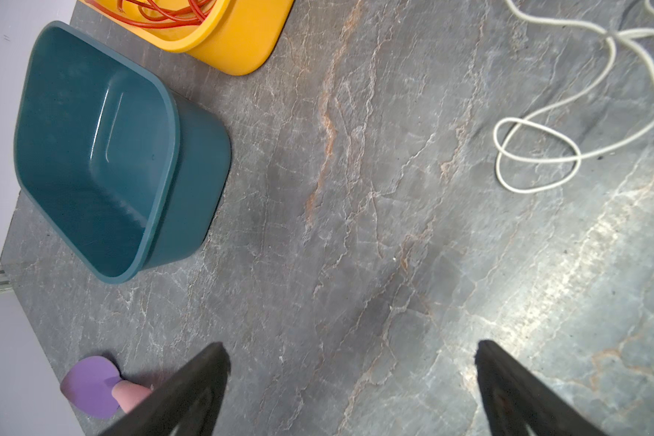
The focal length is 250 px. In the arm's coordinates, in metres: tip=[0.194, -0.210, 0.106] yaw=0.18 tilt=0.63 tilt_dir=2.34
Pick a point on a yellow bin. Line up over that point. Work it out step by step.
Yellow bin: pixel (234, 39)
Going straight down, the gripper lands at: (393, 294)
Gap right in the picture ~ -0.105 m
Gap up in the picture ~ 0.177 m
Picture right, in the arm's axes = (cos(yaw), sin(yaw)) = (cos(0.18), sin(0.18)) = (0.984, 0.179)
Picture up, in the arm's axes = (-sin(yaw), cos(yaw)) = (-0.179, 0.984)
Move = gap right * picture right + gap up * picture up = -0.105 * (0.984, 0.179) + 0.177 * (-0.179, 0.984) = (-0.135, 0.155) m
Target = tip + move = (0.194, -0.210) + (-0.135, 0.155) = (0.059, -0.055) m
Distance to move = sqrt((-0.135)**2 + 0.155**2) = 0.206 m
Already lined up (within 0.02 m)? 0.206 >= 0.02, so no
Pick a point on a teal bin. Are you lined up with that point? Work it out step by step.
Teal bin: pixel (123, 153)
Going straight down, the gripper lands at: (393, 294)
Gap right in the picture ~ -0.323 m
Gap up in the picture ~ 0.131 m
Picture right, in the arm's axes = (cos(yaw), sin(yaw)) = (cos(0.18), sin(0.18)) = (0.984, 0.179)
Picture up, in the arm's axes = (-sin(yaw), cos(yaw)) = (-0.179, 0.984)
Move = gap right * picture right + gap up * picture up = -0.323 * (0.984, 0.179) + 0.131 * (-0.179, 0.984) = (-0.341, 0.071) m
Target = tip + move = (0.194, -0.210) + (-0.341, 0.071) = (-0.147, -0.139) m
Distance to move = sqrt((-0.341)**2 + 0.071**2) = 0.348 m
Lined up (within 0.02 m)? 0.348 >= 0.02, so no
